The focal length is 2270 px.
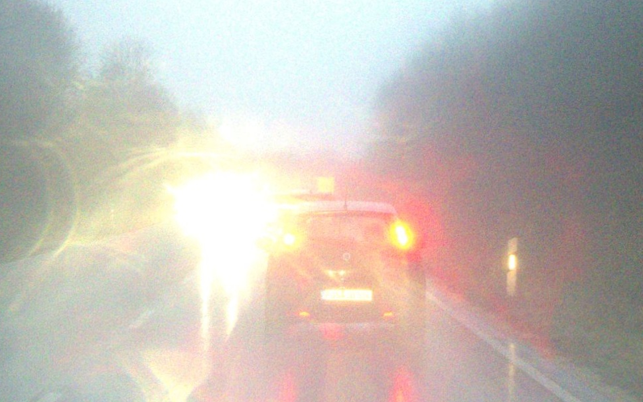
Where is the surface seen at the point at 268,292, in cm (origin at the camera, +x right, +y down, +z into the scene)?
(-52, 90, 2240)

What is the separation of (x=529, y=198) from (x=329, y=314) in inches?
367

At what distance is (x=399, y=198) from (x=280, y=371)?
6.75 feet

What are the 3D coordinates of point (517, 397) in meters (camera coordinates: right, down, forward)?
(2.68, 2.67, 31.11)

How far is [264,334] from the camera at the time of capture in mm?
22493

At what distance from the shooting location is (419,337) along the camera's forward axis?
73.6 feet

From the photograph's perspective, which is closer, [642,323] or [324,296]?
[324,296]

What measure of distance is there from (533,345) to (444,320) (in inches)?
360

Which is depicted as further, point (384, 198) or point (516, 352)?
point (516, 352)

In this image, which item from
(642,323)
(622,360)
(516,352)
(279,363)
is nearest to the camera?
(622,360)

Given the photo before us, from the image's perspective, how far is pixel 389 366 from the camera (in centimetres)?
2240

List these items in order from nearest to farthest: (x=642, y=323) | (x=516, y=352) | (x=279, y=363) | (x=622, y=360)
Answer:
(x=622, y=360) → (x=279, y=363) → (x=642, y=323) → (x=516, y=352)

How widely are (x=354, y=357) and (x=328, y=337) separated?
0.32 metres

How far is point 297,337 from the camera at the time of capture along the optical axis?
22.4m

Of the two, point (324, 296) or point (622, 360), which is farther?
point (324, 296)

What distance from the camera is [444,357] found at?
72.5 ft

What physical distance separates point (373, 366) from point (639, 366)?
12.5 feet

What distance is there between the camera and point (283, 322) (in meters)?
22.4

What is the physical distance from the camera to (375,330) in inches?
881

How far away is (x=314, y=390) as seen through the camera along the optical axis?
22.5 metres

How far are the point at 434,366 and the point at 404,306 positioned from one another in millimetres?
671

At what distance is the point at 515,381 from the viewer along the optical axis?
31.2m

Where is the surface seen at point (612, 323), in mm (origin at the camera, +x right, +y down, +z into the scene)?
(3230, 1348, 25190)
